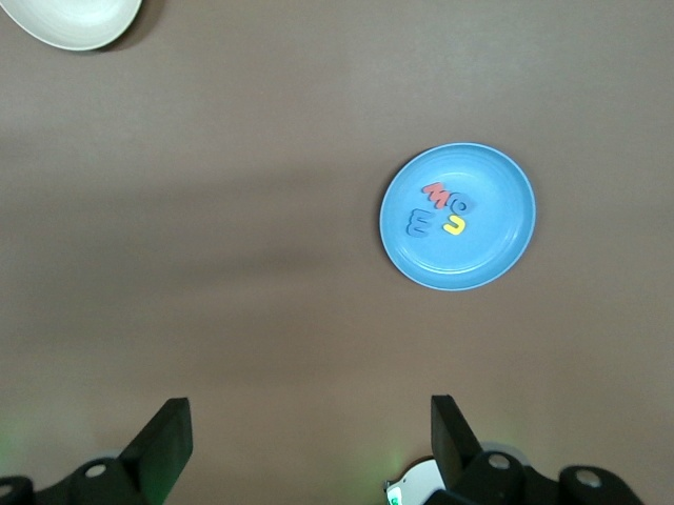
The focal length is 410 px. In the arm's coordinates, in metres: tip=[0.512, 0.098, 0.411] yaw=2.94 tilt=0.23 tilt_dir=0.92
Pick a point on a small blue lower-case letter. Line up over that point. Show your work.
Small blue lower-case letter: at (417, 228)
Going straight down, the gripper lands at: (359, 202)
Error right in the picture ≈ 0.080 m
Error up in the picture ≈ -0.035 m
Picture right, in the arm's axes = (cos(yaw), sin(yaw)) = (cos(2.94), sin(2.94)) = (-0.980, 0.200)
Picture up, in the arm's axes = (-sin(yaw), cos(yaw)) = (-0.200, -0.980)
Move = error right × picture right + error up × picture up = 0.080 × (-0.980, 0.200) + (-0.035) × (-0.200, -0.980) = (-0.071, 0.050) m
Target = tip + move = (0.512, 0.098) + (-0.071, 0.050) = (0.441, 0.148) m
Length of the move = √((-0.071)² + 0.050²) = 0.087 m
Already lined up (within 0.02 m)? 0.087 ≥ 0.02, so no
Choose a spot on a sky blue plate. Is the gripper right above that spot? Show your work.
Sky blue plate: at (457, 220)
Going straight down, the gripper lands at: (359, 202)
Error right in the picture ≈ 0.131 m
Error up in the picture ≈ -0.023 m
Picture right, in the arm's axes = (cos(yaw), sin(yaw)) = (cos(2.94), sin(2.94)) = (-0.980, 0.200)
Picture up, in the arm's axes = (-sin(yaw), cos(yaw)) = (-0.200, -0.980)
Move = error right × picture right + error up × picture up = 0.131 × (-0.980, 0.200) + (-0.023) × (-0.200, -0.980) = (-0.124, 0.049) m
Target = tip + move = (0.512, 0.098) + (-0.124, 0.049) = (0.388, 0.147) m
Length of the move = √((-0.124)² + 0.049²) = 0.133 m
Lined up (within 0.02 m)? 0.133 ≥ 0.02, so no
